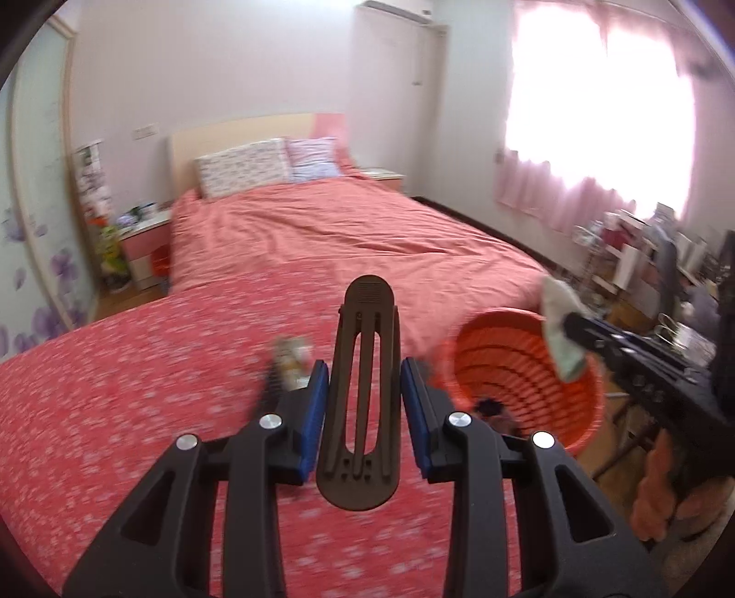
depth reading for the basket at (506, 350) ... 0.5 m
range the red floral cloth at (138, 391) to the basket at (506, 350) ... 0.6 m
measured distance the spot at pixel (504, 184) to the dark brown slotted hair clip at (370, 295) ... 2.6 m
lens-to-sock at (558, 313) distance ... 0.2 m
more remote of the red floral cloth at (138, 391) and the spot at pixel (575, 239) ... The spot at pixel (575, 239)
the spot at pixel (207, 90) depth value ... 1.4 m
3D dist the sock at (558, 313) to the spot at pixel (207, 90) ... 2.3 m
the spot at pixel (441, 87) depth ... 2.3 m
